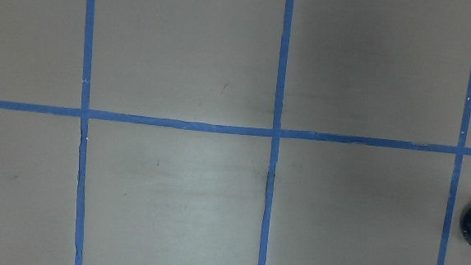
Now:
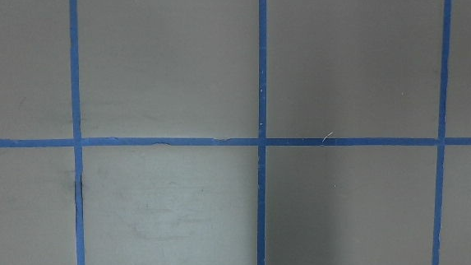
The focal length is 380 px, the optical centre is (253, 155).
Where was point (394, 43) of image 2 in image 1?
out of view
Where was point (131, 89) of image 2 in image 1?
[338, 84]
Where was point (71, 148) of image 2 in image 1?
[269, 138]
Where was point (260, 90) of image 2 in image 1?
[467, 98]
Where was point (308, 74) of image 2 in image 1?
out of view
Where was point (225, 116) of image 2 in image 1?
[427, 121]
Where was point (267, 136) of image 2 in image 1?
[466, 145]
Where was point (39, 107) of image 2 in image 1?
[242, 94]
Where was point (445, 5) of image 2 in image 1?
out of view
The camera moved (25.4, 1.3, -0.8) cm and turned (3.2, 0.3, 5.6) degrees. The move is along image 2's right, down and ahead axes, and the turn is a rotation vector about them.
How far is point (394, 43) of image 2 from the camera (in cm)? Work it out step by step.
Same point in image 1: out of view, so can't triangulate
Depth by eye ≈ 50.0 cm
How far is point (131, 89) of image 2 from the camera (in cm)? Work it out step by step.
Same point in image 1: (338, 84)
Lens distortion: small
Without the rotation = (338, 84) rotated by (-3.2, -0.3, -5.6) degrees = (329, 98)
Parallax in x = 329 − 131 = 198 px
Pixels from centre = 329 − 253 = 76 px
Depth = (focal length × move right − pixels from centre × move ahead) / parallax = (380 × 25.4 − 76 × (-0.8)) / 198 = (9652 − (-60.8)) / 198 = 9712.8 / 198 = 49.1 cm
